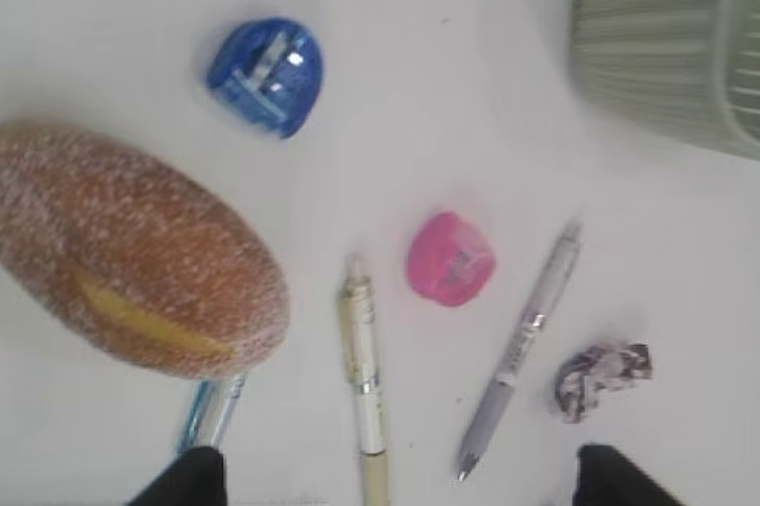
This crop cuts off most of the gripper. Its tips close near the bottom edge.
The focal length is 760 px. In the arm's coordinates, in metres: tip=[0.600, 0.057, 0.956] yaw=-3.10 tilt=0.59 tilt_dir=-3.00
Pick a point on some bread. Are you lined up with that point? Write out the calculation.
Bread: pixel (129, 250)
Where the gripper would land: (149, 289)
Error right in the picture ≈ -0.004 m
Error up in the picture ≈ 0.012 m
Picture right, in the arm's axes = (cos(yaw), sin(yaw)) = (cos(-3.10), sin(-3.10)) = (-0.999, -0.042)
Picture up, in the arm's axes = (-sin(yaw), cos(yaw)) = (0.042, -0.999)
Move = error right × picture right + error up × picture up = -0.004 × (-0.999, -0.042) + 0.012 × (0.042, -0.999) = (0.005, -0.012) m
Target = tip + move = (0.600, 0.057) + (0.005, -0.012) = (0.605, 0.045) m
Distance to move = √(0.005² + (-0.012)²) = 0.013 m
Lined up (within 0.02 m)? 0.013 < 0.02, so yes
